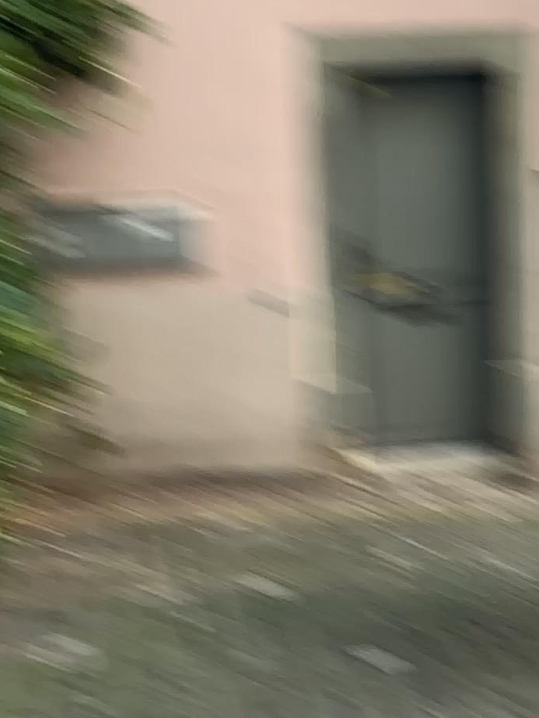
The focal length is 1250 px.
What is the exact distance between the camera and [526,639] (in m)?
3.68

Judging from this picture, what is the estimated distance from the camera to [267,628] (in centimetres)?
380

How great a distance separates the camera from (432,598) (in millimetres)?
4093

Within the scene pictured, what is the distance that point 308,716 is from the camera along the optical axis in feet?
10.2

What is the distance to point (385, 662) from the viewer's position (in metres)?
3.49

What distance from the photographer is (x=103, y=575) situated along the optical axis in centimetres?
437
